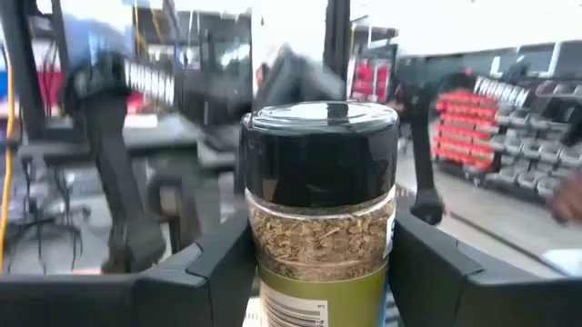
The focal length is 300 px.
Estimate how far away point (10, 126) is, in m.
0.773
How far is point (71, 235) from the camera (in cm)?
227.9
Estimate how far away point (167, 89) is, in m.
0.360
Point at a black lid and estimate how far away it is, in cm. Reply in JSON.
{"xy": [320, 145], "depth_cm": 6.6}
